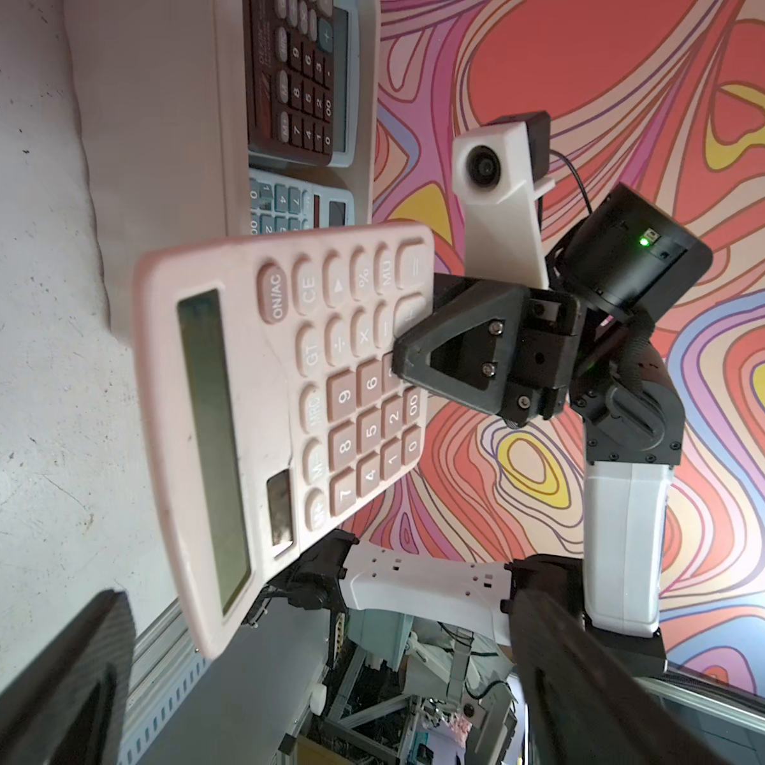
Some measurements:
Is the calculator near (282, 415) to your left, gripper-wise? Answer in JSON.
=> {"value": true}
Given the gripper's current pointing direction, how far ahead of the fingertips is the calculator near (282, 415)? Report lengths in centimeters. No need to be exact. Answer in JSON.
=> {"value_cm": 7}
